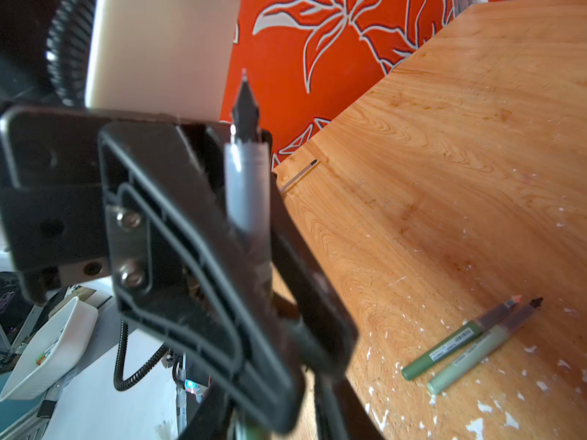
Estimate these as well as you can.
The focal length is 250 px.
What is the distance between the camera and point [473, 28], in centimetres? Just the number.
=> 51.2
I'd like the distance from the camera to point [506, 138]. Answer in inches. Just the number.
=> 13.3
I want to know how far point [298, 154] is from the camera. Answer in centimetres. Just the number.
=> 59.0
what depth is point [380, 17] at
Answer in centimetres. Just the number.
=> 55.8
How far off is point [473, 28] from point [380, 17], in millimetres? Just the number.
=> 186
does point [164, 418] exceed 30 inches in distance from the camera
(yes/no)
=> No
